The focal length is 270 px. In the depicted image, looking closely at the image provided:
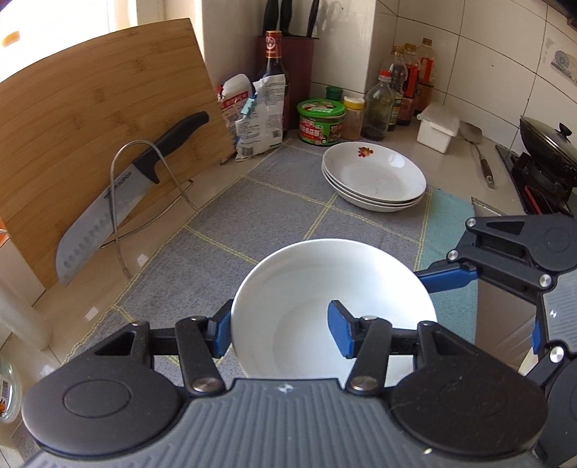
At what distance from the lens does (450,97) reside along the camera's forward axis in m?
0.75

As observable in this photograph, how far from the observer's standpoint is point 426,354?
0.230 feet

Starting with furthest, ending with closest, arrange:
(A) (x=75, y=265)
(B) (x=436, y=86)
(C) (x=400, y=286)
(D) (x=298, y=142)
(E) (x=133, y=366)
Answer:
(B) (x=436, y=86) > (D) (x=298, y=142) > (A) (x=75, y=265) > (C) (x=400, y=286) > (E) (x=133, y=366)

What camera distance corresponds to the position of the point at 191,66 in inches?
12.72

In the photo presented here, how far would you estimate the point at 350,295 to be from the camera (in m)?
0.18

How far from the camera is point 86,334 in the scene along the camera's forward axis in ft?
0.80

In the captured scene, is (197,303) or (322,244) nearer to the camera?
(322,244)

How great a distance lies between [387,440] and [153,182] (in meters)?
0.36

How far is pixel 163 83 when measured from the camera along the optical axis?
297mm

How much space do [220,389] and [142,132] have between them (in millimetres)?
341

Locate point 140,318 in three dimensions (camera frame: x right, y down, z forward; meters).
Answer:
(-0.166, 0.088, 0.268)

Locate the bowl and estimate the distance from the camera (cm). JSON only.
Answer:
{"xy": [333, 288], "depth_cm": 17.8}

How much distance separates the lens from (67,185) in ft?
0.75

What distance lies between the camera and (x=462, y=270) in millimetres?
129

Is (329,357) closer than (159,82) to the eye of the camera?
Yes

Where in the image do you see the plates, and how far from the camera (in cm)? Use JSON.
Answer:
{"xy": [375, 180], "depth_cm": 44.0}

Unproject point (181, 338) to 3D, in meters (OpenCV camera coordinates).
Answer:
(-0.037, 0.035, 0.088)

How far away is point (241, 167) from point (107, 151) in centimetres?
26.2

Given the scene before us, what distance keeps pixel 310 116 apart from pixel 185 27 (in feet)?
1.00

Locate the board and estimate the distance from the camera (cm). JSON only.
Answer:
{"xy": [90, 118], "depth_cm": 23.2}
